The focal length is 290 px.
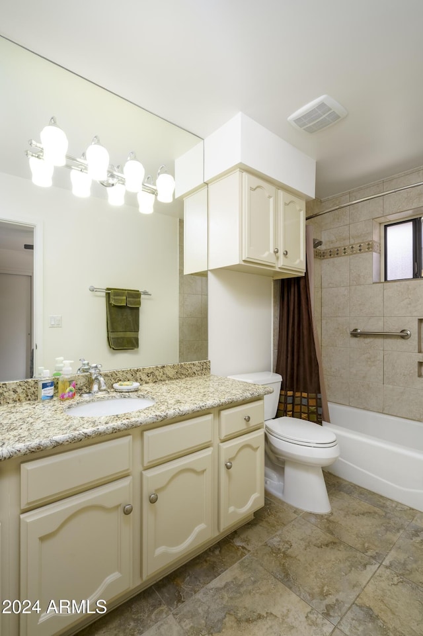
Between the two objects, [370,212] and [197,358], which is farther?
[370,212]

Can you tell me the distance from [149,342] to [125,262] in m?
0.47

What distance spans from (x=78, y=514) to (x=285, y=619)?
2.98 feet

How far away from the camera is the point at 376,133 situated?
1.85 metres

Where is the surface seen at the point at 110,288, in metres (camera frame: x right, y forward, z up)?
(-0.54, 1.54, 0.15)

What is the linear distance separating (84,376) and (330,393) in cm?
227

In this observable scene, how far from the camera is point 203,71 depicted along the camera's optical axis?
1.40m

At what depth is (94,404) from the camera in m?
1.36

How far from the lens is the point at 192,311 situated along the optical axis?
6.16 ft

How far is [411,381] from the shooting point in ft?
7.48

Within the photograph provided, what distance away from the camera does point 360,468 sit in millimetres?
2025

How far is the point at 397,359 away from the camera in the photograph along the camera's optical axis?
2359mm

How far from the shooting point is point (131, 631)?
1075 mm

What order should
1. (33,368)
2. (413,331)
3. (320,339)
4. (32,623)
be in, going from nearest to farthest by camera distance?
(32,623)
(33,368)
(413,331)
(320,339)

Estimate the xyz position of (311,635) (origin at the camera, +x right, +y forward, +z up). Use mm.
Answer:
(369, 1067, -1168)

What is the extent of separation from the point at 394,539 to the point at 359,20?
95.8 inches

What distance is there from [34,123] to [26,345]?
3.38 ft

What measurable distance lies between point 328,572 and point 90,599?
3.38 ft

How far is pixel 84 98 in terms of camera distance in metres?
1.46

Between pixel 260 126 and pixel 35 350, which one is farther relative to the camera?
pixel 260 126

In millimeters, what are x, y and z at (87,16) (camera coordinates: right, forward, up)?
(-491, 1146, 1192)

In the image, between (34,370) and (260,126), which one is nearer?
(34,370)

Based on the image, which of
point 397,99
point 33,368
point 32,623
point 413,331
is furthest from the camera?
point 413,331
